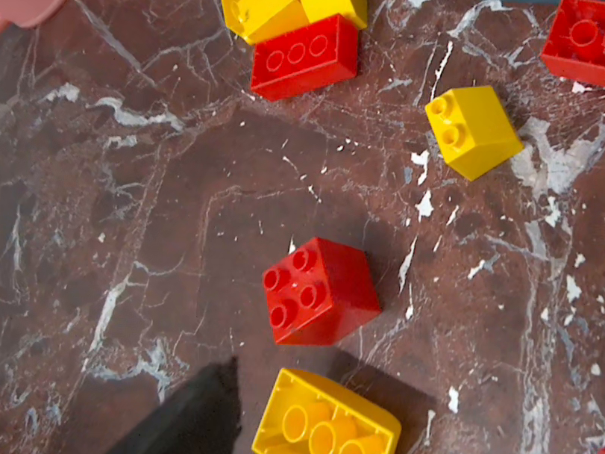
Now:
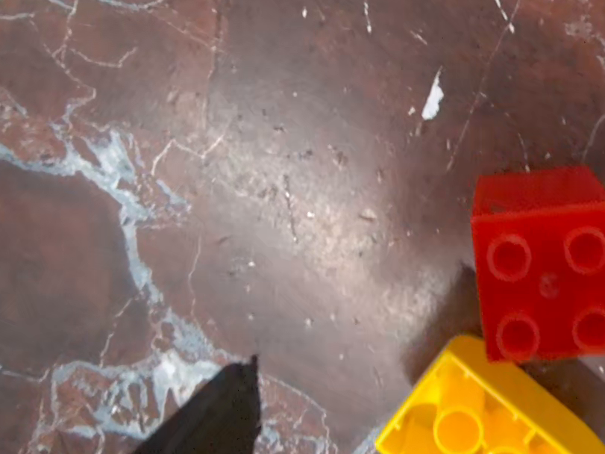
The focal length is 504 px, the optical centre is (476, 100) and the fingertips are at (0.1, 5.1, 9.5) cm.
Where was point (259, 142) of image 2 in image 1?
[219, 314]
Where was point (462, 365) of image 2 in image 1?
[290, 374]
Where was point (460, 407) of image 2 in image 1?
[294, 405]
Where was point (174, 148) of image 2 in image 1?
[183, 335]
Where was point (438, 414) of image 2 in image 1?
[284, 414]
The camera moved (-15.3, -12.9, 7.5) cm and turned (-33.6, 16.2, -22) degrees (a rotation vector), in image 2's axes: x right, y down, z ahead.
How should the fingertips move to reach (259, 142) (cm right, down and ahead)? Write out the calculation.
In image 1: (219, 314)
Lens distortion: small, but non-square pixels can throw off triangulation
Depth ≈ 14.9 cm
Right of the camera = (x - centre x) × depth / focal length = (259 - 476) × 14.9 / 504 = -6.4 cm
Down from the camera = (y - centre y) × depth / focal length = (142 - 100) × 14.9 / 504 = 1.2 cm
From the fingertips = (right, down, depth) - fingertips = (-6.4, 1.2, 14.9) - (0.1, 5.1, 9.5) = (-6.5, -3.9, 5.4) cm
Is that point where the fingertips would close? no
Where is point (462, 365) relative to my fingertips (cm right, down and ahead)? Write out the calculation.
In image 1: (290, 374)
Lens distortion: small
Without the rotation = (290, 374) rotated by (33.6, -16.2, 22) degrees = (89, -46)
Parallax in y = -46 - 365 = -411 px
Pixels from centre = -46 - 100 = -146 px
Depth = (focal length × move down - pixels from centre × move ahead) / parallax = (504 × (-12.9) - (-146) × 7.5) / (-411) = (-6501.6 - (-1095)) / (-411) = -5406.6 / (-411) = 13.2 cm
Right of the camera ≈ -0.4 cm
Down from the camera ≈ 6.4 cm
From the fingertips = (right, down, depth) - fingertips = (-0.4, 6.4, 13.2) - (0.1, 5.1, 9.5) = (-0.5, 1.3, 3.7) cm
Is that point where the fingertips would close? no
